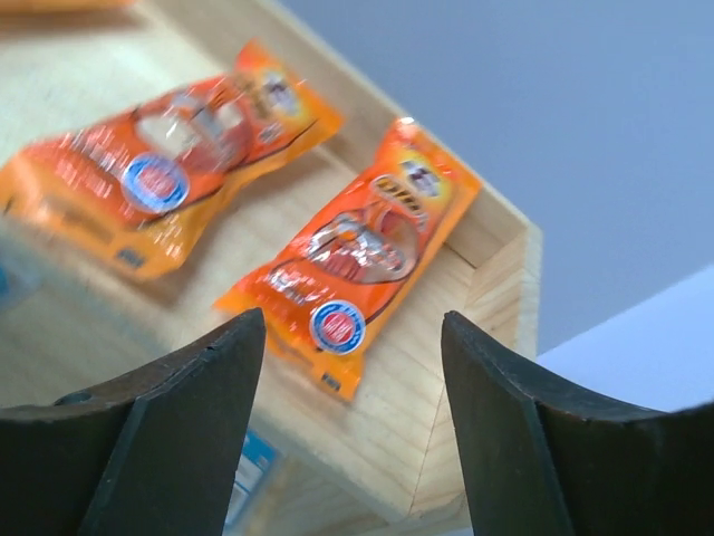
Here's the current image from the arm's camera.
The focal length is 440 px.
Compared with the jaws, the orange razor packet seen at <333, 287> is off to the left.
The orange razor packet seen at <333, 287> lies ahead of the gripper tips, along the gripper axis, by 4.4 cm.
